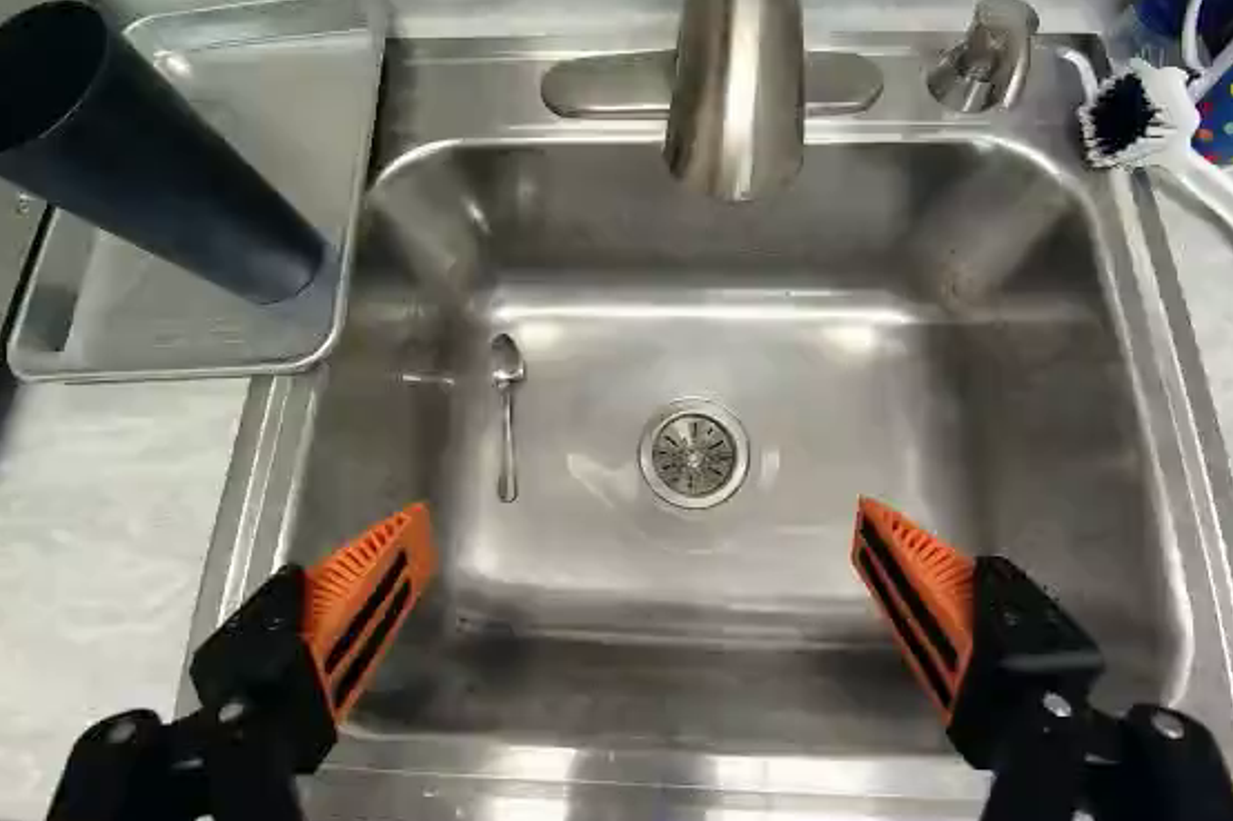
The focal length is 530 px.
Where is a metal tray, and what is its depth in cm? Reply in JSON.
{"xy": [70, 357], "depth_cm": 36.7}
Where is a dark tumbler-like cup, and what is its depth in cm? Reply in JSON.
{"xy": [185, 179], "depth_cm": 26.9}
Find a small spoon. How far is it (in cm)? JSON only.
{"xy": [504, 417], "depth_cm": 56.2}
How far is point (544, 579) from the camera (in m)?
0.519
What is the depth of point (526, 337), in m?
0.579
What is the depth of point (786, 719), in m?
0.336
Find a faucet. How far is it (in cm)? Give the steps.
Position in the image: (742, 56)
Endpoints: (682, 13), (802, 22)
Size in pixels = √((802 - 682)² + (22 - 13)²) = 120 px
Real size ≈ 4.1 cm
Distance from the camera = focal length · real size / size in pixels = 530 · 4.1 / 120 = 18.1 cm
